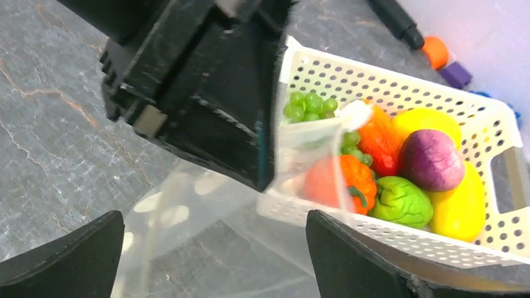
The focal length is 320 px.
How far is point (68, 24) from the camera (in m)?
0.477
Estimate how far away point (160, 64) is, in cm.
9.6
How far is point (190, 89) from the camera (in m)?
0.115
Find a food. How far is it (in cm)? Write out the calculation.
Pixel: (431, 162)
Endpoints: (432, 130), (432, 191)
Apparent size = 191 − 130 = 61 px
True size ≈ 6.6 cm
Depth = focal length × true size ÷ apparent size = 320 × 6.6 ÷ 61 = 34.6 cm
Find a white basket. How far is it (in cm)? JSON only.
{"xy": [323, 74], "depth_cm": 42.3}
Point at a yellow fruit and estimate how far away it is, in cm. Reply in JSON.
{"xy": [422, 118], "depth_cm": 40.7}
